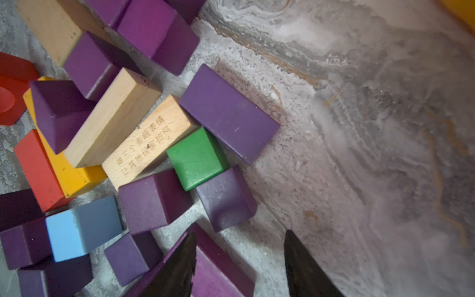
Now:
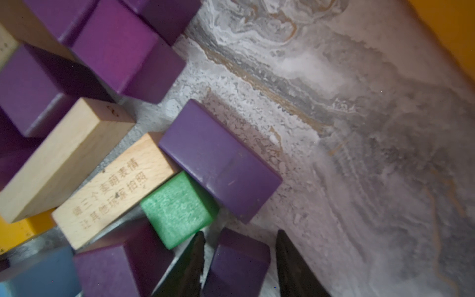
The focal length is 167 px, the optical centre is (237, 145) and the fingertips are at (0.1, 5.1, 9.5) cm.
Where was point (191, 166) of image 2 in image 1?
[204, 118]
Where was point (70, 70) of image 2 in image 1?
[116, 52]
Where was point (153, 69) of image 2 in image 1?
[174, 40]
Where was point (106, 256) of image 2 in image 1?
[141, 185]
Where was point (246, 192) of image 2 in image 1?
[249, 137]
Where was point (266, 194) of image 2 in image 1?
[267, 138]
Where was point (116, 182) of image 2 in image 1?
[148, 136]
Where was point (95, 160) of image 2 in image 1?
[132, 123]
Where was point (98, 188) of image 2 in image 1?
[134, 141]
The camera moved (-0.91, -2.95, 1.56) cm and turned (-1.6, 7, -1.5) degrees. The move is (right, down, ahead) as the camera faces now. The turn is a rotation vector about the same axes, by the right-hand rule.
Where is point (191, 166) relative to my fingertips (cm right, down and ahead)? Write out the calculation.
Match in image 1: (204, 118)
Lens distortion: small
Without the rotation = (204, 118) rotated by (1.6, -7, 1.5) degrees = (183, 111)
Shift in y = 111 - 166 = -55 px
Pixels from centre = 111 - 145 = -34 px
Depth = (focal length * move down - pixels from centre * move ahead) / shift = (167 * (-2.95) - (-34) * 1.56) / (-55) = (-492.65 - (-53.04)) / (-55) = -439.61 / (-55) = 8.0 cm
Right of the camera = (x - centre x) * depth / focal length = (191 - 237) * 8.0 / 167 = -2.2 cm
Down from the camera = (y - centre y) * depth / focal length = (166 - 145) * 8.0 / 167 = 1.0 cm
Offset = (right, down, depth) - fingertips = (-2.2, 1.0, 8.0) - (0.1, 5.1, 9.5) = (-2.3, -4.1, -1.5) cm
Between the fingers? no
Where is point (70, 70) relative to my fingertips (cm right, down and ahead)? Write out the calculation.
Match in image 1: (116, 52)
Lens distortion: small, but non-square pixels can throw off triangulation
Depth by eye ≈ 8.8 cm
Right of the camera ≈ -8.8 cm
Down from the camera ≈ -3.7 cm
Offset = (right, down, depth) - fingertips = (-8.8, -3.7, 8.8) - (0.1, 5.1, 9.5) = (-8.9, -8.8, -0.7) cm
Between the fingers? no
